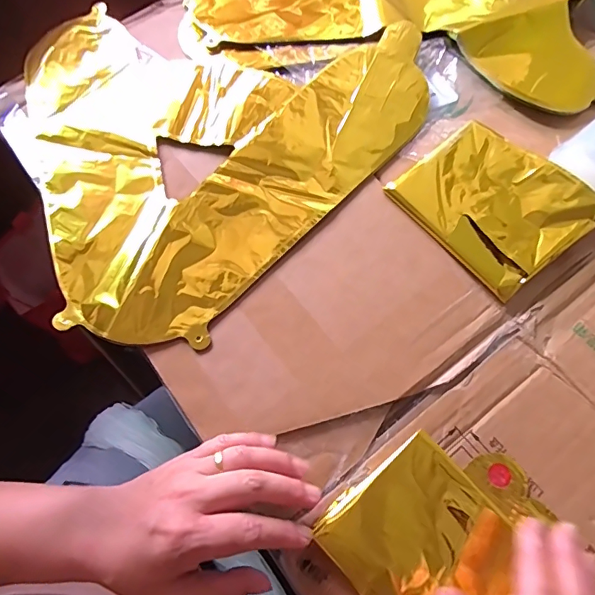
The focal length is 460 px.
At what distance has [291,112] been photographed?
0.444 m

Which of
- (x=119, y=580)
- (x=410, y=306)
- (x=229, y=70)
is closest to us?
(x=119, y=580)

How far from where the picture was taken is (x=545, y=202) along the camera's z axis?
404 millimetres

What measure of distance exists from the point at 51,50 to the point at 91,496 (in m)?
0.451

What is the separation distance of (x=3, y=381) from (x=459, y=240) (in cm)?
122.6

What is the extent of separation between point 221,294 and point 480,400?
0.213 m

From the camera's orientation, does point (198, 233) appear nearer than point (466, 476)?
No

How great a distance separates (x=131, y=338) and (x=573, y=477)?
0.335 metres

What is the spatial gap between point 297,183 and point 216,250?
0.100m

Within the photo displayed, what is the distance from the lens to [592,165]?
41.0cm

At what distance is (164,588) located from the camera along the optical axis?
25.8cm

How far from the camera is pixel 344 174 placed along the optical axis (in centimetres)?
42.2

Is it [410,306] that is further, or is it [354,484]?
[410,306]

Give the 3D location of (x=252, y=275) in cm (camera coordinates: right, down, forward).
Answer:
(-3.7, -1.8, 37.6)

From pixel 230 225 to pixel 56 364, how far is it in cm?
103.2

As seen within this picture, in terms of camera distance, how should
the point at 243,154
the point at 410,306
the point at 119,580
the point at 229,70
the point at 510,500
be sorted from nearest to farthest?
the point at 119,580 → the point at 510,500 → the point at 410,306 → the point at 243,154 → the point at 229,70

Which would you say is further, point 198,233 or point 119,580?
point 198,233

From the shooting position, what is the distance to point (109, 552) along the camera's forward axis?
0.258 meters

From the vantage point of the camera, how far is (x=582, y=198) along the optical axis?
398 millimetres

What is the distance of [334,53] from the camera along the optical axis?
486 millimetres

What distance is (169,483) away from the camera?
276 millimetres

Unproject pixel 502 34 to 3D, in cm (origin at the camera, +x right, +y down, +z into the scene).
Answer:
(21.3, -27.3, 49.6)

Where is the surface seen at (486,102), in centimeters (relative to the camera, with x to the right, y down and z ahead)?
(18.9, -19.5, 47.4)
